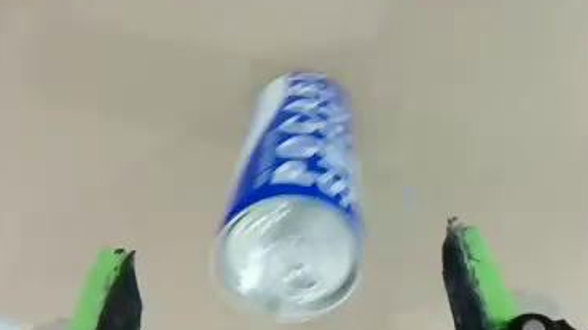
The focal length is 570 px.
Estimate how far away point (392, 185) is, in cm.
33.5
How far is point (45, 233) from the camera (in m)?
0.356
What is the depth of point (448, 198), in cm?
33.8
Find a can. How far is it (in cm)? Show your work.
Location: (292, 235)
Edge pixels: (237, 187), (358, 204)
Span in the image = √((358 − 237)² + (204 − 187)²) = 122 px
True span ≈ 4.5 cm
Distance = focal length × true span ÷ span in the image = 570 × 4.5 ÷ 122 = 21.0 cm
